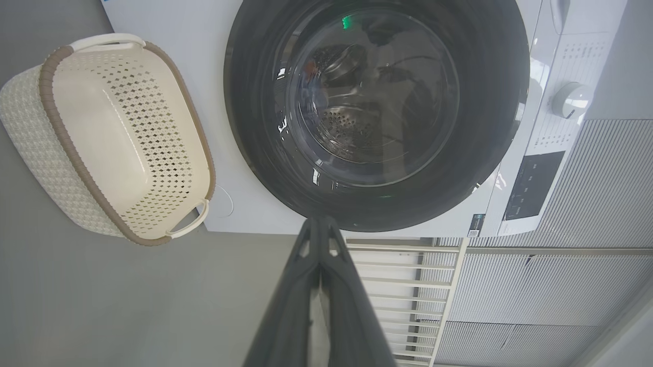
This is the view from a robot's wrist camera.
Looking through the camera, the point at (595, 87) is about 335 millimetres away.
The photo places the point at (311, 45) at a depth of 395 millimetres.
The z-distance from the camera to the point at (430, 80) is 396 millimetres.
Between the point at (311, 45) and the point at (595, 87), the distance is 415 millimetres.
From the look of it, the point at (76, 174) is 279 millimetres from the camera.
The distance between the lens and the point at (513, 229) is 497 millimetres.
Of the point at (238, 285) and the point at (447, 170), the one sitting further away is the point at (238, 285).
